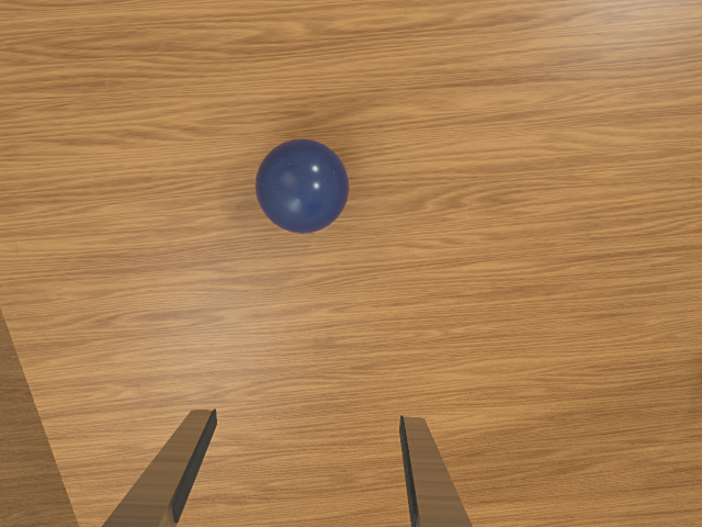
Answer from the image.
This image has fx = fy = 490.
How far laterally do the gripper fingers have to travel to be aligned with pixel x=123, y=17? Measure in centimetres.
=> left 14.6 cm
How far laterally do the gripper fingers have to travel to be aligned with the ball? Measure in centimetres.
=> left 2.1 cm
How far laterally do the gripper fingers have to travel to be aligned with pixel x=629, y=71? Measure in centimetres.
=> right 21.8 cm
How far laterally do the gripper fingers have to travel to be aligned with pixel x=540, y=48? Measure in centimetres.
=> right 14.9 cm
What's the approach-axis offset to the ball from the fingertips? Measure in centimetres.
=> 19.4 cm
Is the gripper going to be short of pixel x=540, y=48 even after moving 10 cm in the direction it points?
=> yes
